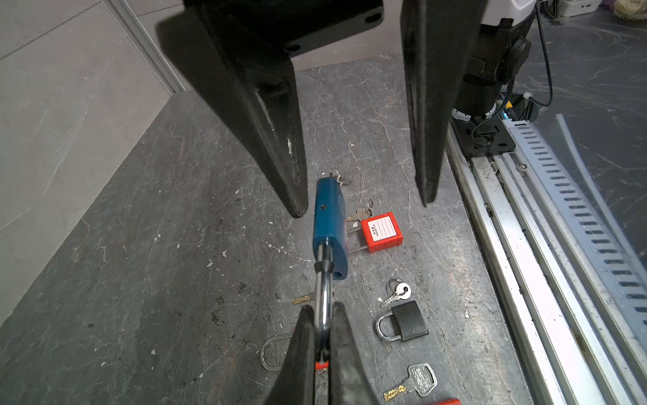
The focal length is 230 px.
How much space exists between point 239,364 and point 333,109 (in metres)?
0.446

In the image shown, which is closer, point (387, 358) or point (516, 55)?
point (387, 358)

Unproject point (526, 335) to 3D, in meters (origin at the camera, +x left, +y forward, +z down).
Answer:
(-0.202, 0.224, 0.133)

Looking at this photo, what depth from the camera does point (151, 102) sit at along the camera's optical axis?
0.659 meters

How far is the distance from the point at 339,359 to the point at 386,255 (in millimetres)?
244

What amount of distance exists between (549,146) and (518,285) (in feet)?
0.703

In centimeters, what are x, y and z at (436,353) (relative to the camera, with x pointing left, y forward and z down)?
(-11.5, 23.0, 15.4)

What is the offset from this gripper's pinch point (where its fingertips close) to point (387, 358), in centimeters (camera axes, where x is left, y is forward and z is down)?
(-6.8, 14.2, 11.1)

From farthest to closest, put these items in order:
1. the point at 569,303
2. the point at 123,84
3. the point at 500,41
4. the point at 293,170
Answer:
the point at 123,84
the point at 500,41
the point at 569,303
the point at 293,170

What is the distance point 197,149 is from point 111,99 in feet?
0.888

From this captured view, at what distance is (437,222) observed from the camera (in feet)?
1.009

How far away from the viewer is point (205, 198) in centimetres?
42.1

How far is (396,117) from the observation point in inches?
17.43

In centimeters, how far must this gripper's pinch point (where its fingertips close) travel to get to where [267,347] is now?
21.6

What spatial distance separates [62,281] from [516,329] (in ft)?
2.120

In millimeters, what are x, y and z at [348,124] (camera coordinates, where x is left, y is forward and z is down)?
(-51, 461, -128)

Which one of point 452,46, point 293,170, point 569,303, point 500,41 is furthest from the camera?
point 500,41

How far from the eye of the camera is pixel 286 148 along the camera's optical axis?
0.101m

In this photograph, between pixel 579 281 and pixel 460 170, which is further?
pixel 460 170

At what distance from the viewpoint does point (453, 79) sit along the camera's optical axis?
6.4 centimetres

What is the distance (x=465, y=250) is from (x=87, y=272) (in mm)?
580

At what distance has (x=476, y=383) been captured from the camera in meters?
0.213

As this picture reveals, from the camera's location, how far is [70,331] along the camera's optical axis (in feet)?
1.058

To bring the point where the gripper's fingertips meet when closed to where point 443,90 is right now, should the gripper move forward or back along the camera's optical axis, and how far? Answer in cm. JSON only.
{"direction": "back", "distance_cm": 2.8}

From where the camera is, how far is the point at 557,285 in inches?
9.55

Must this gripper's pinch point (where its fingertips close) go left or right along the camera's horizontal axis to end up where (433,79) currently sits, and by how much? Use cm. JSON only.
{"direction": "right", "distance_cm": 3.2}

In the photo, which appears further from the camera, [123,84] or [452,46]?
[123,84]
